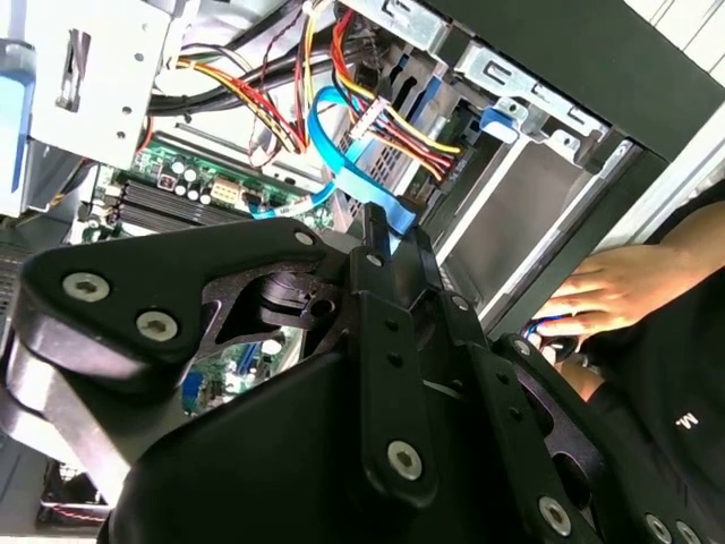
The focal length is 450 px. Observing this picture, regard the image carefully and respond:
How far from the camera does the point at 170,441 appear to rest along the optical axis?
0.061m

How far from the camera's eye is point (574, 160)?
8.61 inches

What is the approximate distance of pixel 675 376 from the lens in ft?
1.769

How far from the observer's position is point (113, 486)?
64 millimetres

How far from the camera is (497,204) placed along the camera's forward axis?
31.2 cm

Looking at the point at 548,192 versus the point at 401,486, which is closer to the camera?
the point at 401,486

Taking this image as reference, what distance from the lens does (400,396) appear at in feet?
0.250

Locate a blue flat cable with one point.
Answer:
(323, 144)

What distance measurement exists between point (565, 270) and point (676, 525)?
0.175 meters

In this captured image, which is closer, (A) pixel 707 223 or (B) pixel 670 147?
(B) pixel 670 147

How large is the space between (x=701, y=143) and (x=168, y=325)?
518mm

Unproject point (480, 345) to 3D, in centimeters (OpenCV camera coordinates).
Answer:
(3.0, 1.9, 11.4)

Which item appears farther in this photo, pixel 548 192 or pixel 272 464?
pixel 548 192

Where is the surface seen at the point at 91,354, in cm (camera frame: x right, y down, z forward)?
(-3.9, 1.2, 6.4)

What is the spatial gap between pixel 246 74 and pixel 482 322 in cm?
20.2

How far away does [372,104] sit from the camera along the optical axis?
0.179 metres

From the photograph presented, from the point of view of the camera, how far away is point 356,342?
0.088 meters

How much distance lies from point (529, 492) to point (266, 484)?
0.040 metres
